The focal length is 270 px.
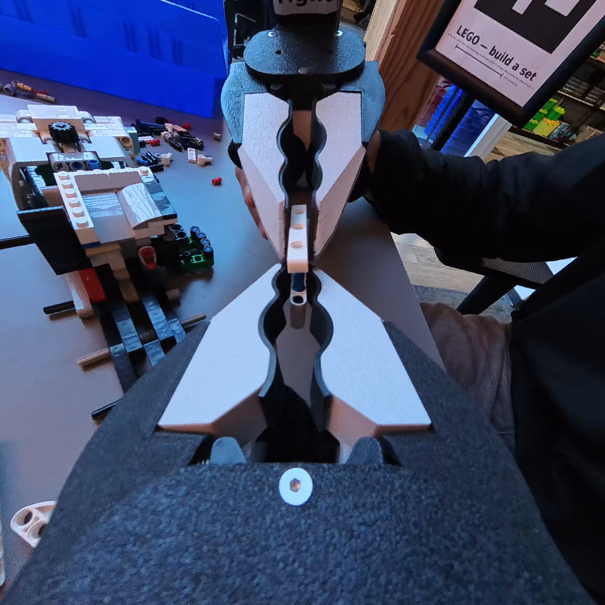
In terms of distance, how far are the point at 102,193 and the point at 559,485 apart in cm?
45.4

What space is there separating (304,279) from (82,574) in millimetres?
101

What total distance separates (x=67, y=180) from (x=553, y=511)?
0.475 meters

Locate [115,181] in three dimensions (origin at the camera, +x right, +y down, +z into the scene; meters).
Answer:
(-0.108, -0.071, 0.155)

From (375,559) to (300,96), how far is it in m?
0.203

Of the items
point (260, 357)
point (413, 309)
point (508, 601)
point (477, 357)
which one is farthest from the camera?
point (477, 357)

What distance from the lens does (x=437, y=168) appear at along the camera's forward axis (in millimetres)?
297

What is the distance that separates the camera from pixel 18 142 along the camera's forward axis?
0.487ft

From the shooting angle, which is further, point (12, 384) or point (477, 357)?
point (477, 357)

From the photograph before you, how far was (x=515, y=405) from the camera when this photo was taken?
335 millimetres

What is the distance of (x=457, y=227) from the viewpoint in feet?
1.133

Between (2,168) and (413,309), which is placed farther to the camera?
(413,309)

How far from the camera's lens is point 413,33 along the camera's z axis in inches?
23.16

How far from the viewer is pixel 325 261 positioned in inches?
10.27

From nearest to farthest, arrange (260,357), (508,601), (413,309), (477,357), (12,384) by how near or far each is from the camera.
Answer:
(508,601)
(260,357)
(12,384)
(413,309)
(477,357)

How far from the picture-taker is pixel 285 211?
122 mm

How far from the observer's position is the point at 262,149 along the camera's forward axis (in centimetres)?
13.5

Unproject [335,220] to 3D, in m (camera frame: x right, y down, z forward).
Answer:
(0.016, -0.039, 0.128)

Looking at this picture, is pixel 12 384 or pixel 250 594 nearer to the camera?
pixel 250 594

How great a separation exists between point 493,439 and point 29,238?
0.681 ft

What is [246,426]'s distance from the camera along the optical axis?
0.225 feet

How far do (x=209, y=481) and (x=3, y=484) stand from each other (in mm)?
137

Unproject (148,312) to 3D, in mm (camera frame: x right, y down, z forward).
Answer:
(-89, 5, 157)
